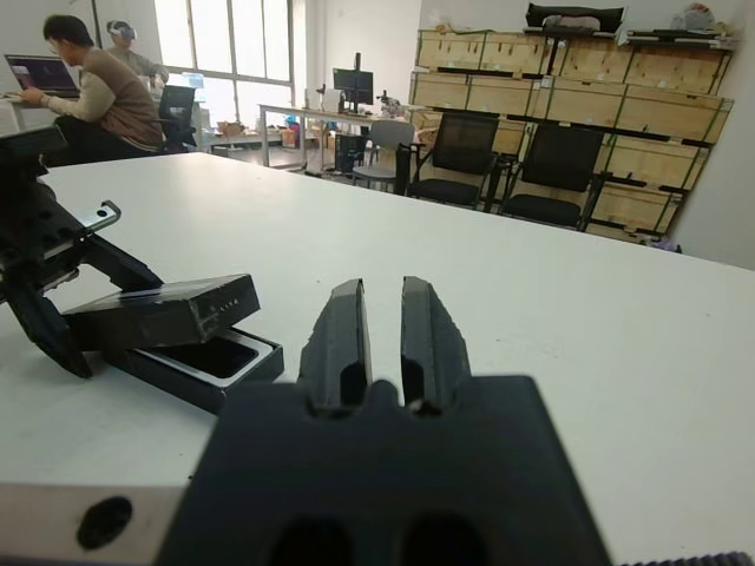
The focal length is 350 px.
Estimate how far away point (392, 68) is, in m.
3.736
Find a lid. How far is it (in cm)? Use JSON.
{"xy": [165, 310], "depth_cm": 19.2}
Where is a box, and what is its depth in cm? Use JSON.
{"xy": [224, 360], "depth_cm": 21.0}
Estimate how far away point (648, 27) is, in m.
2.288
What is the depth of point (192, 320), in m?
0.190
